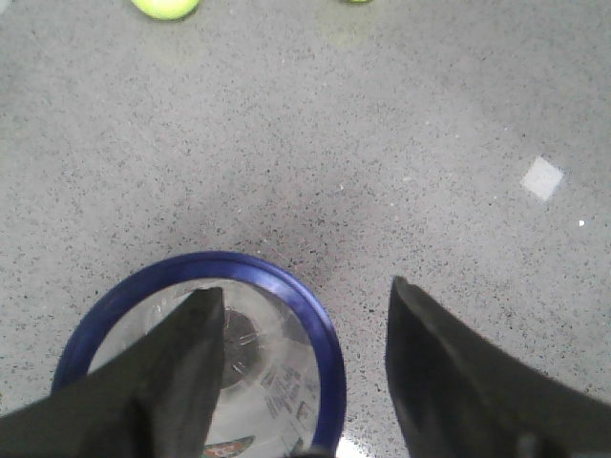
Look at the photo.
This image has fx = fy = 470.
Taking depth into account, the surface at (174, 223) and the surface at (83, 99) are 5.2 inches apart.
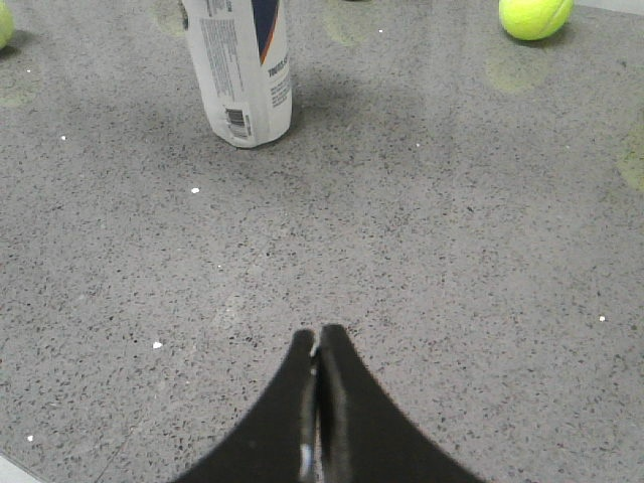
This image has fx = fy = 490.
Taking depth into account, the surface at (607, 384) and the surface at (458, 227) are 5.2 inches apart.
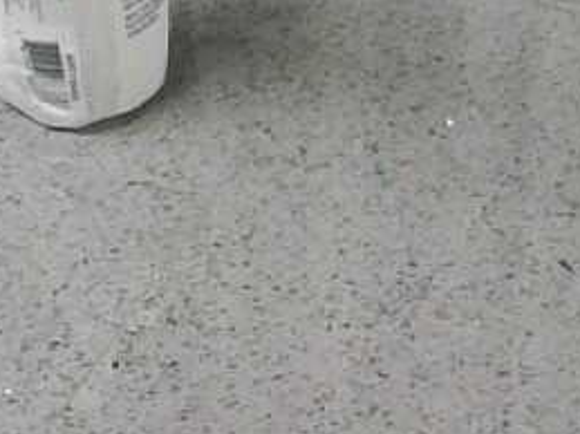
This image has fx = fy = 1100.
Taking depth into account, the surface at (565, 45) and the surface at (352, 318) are 6.7 inches apart.
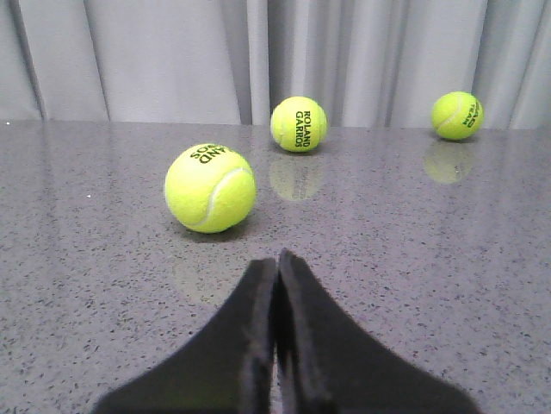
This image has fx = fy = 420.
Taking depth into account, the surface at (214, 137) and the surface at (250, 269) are 18.8 inches apart.
